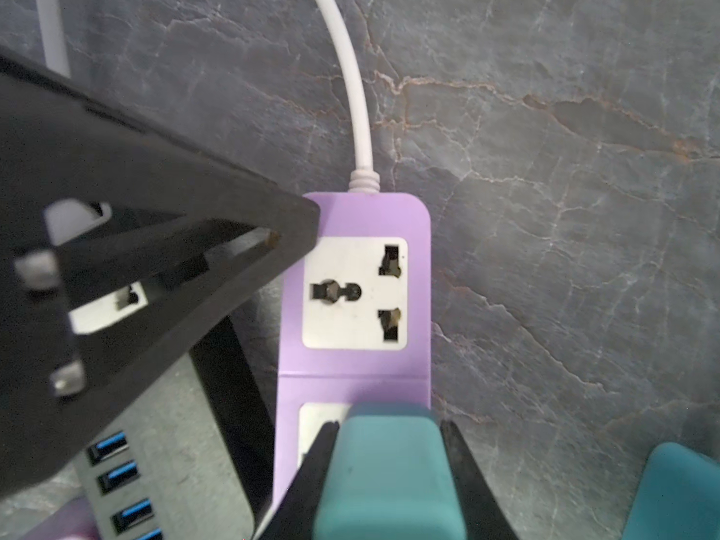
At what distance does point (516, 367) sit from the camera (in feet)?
0.433

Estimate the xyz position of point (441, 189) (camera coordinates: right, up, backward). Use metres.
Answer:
(0.035, 0.032, -0.136)

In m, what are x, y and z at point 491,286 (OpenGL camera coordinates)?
(0.055, -0.006, -0.133)

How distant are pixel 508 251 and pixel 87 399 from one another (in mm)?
135

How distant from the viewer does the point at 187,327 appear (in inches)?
3.21

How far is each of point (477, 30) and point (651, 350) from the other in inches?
5.78

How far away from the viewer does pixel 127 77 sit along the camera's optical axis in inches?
5.93

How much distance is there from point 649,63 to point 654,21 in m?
0.018

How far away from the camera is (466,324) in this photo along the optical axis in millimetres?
134

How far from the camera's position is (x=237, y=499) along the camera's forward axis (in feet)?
0.364

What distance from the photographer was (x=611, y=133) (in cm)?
13.0

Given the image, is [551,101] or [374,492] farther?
[551,101]

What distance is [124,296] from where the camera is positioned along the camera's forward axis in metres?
0.121

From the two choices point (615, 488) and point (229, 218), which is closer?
point (229, 218)

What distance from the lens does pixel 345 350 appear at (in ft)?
0.345

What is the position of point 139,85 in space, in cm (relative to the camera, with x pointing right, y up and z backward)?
(-9.8, 7.7, -15.0)

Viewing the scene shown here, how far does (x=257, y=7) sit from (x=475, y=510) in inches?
7.36

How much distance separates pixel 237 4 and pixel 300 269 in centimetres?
12.3

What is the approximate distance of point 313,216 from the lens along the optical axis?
101 millimetres

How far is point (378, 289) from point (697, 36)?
0.572 ft

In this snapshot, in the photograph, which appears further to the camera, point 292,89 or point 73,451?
point 292,89
